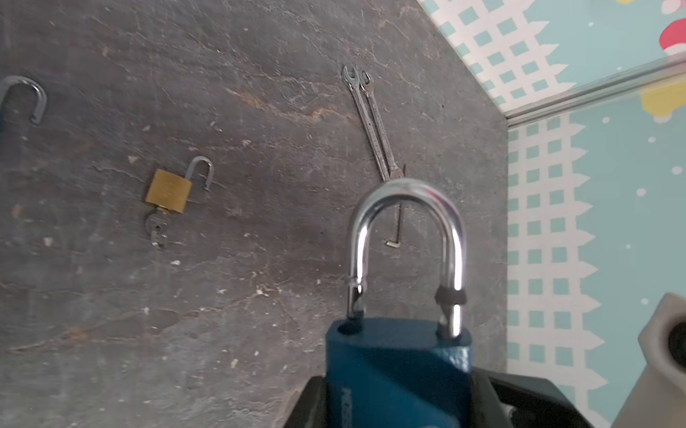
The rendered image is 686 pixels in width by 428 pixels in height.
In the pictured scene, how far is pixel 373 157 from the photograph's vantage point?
0.446m

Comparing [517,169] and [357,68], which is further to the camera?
[517,169]

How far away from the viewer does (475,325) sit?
0.565 meters

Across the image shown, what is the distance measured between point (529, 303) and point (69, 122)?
0.736 m

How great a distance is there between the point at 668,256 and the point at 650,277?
0.143 ft

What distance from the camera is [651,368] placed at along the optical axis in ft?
0.482

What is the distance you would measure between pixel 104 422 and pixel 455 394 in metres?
0.252

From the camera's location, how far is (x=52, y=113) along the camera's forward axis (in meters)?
0.247

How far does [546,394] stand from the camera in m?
0.155

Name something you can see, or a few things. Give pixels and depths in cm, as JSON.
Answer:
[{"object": "blue padlock", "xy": [395, 416], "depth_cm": 8.4}]

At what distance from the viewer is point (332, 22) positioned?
42.5 cm

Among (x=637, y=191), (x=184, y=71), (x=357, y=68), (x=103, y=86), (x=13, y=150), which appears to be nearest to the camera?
(x=13, y=150)

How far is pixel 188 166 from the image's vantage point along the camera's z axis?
0.973 ft

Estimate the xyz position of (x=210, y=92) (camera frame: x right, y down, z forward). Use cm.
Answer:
(-11.0, -9.9, 31.6)

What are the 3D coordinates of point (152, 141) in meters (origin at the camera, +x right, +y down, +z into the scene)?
(-0.139, -0.051, 0.282)

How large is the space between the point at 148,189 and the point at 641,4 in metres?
0.764

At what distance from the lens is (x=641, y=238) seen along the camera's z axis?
560 millimetres

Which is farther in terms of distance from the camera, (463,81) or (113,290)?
(463,81)
